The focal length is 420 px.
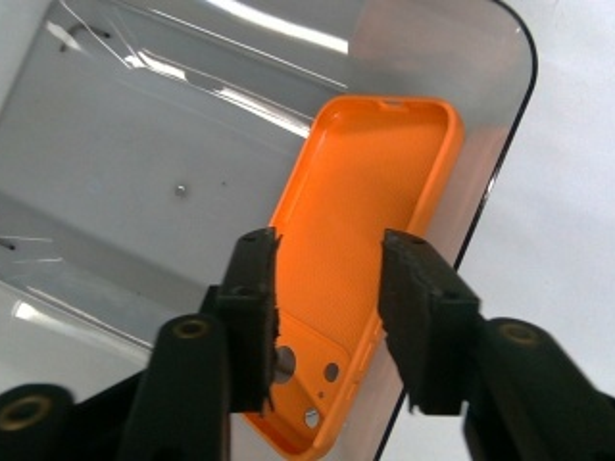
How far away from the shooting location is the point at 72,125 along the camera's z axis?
0.719 feet

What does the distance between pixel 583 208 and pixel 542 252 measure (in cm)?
3.0

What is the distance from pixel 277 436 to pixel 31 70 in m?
0.228

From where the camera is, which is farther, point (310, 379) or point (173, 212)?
point (173, 212)

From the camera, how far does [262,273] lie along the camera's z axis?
8.3 centimetres

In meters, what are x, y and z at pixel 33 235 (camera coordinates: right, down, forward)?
(-0.147, 0.003, 0.216)

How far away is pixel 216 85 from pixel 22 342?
172 millimetres

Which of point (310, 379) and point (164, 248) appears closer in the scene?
point (310, 379)

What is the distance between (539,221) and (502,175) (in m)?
0.029

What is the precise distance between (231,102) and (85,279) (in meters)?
0.121

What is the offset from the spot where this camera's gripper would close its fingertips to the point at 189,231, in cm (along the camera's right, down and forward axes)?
(-6.5, -0.6, 10.3)

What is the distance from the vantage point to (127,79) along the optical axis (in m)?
0.220

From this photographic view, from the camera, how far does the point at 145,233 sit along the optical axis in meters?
0.215

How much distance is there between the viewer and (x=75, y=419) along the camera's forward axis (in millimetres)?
56

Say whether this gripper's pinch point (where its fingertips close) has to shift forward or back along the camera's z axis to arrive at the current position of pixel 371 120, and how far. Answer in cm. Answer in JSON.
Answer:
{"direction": "forward", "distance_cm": 7.9}

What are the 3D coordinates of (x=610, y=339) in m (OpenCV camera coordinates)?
(0.149, 0.054, 0.212)

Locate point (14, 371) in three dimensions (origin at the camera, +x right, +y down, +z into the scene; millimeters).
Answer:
(-156, 75, 214)

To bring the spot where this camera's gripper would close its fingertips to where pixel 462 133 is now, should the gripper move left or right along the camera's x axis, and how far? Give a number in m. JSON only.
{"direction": "right", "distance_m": 0.055}

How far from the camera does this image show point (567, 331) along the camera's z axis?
0.698 ft

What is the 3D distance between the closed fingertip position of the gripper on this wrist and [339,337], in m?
0.078

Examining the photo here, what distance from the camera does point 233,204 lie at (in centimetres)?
21.6

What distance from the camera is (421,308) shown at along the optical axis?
7.6 centimetres

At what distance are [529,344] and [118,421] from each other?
65mm

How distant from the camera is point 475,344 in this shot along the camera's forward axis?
72 millimetres
